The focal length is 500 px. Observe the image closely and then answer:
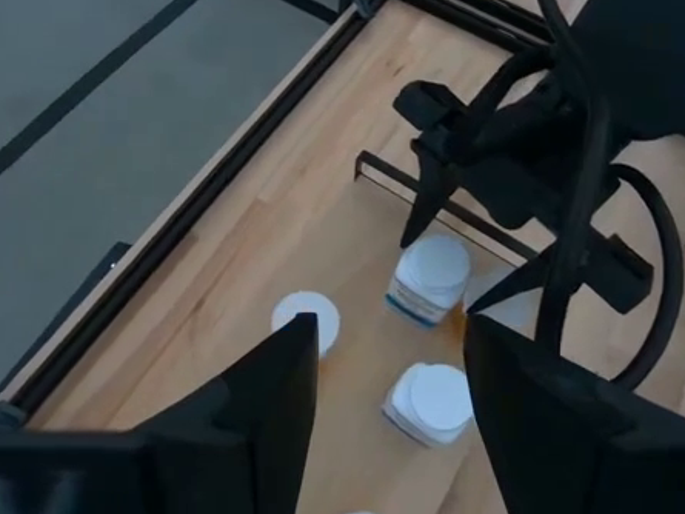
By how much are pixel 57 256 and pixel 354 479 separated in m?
1.374

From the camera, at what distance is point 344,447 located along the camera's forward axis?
1.182 ft

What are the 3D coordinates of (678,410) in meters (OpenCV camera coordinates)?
(0.367, 0.168, 0.532)

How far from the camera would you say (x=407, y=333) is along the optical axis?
397 millimetres

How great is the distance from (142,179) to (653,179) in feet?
4.525

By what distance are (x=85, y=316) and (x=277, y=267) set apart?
206mm

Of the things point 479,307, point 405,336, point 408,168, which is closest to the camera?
point 479,307

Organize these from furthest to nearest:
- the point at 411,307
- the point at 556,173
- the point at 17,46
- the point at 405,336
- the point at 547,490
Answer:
the point at 17,46 → the point at 405,336 → the point at 411,307 → the point at 556,173 → the point at 547,490

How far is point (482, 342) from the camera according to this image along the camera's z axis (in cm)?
9.5

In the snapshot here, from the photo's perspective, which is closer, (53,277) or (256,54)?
(53,277)

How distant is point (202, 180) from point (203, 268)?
10.7cm

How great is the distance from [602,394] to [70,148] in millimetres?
1800

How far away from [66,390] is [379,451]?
33.5 cm

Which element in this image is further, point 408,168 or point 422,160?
point 408,168

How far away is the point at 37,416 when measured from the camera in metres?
0.492

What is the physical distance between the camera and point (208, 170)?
60.0 cm

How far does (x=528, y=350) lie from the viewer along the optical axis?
0.085m

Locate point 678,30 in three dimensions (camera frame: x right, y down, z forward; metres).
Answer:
(0.117, -0.079, 0.169)

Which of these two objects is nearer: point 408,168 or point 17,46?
point 408,168

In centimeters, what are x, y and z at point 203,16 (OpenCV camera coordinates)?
(-51.4, -89.6, 185.1)

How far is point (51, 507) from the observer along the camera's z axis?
3.6cm

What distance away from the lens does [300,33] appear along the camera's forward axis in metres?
1.848

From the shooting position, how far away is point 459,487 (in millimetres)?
489
